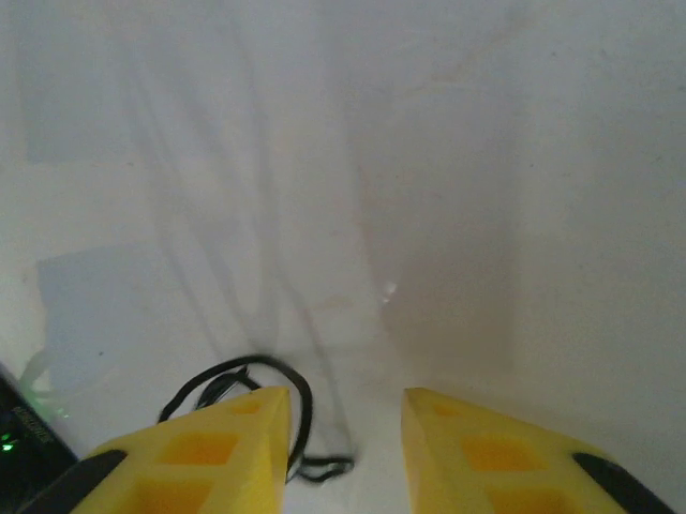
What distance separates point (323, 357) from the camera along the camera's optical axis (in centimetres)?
11.0

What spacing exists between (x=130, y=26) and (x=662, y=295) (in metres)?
0.148

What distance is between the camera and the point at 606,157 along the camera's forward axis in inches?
2.56

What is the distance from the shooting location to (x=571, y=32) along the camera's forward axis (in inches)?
2.51

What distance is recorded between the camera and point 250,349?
0.126m

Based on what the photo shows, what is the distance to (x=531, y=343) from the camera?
0.256 ft

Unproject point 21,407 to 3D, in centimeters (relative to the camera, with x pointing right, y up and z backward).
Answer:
(-21.1, -10.0, -27.6)

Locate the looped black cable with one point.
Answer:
(254, 371)

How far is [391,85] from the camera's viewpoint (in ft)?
0.269

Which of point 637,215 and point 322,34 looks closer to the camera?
point 637,215

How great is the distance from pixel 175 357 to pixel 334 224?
9.1 centimetres

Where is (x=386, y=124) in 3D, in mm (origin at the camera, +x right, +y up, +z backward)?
(9, 27, -85)

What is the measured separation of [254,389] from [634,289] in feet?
0.322

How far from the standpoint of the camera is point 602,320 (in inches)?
2.77

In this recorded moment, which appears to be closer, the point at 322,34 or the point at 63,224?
the point at 322,34

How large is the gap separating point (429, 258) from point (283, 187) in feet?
0.134

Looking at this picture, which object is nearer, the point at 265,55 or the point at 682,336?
the point at 682,336

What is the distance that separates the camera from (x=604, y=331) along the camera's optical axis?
7.1 centimetres
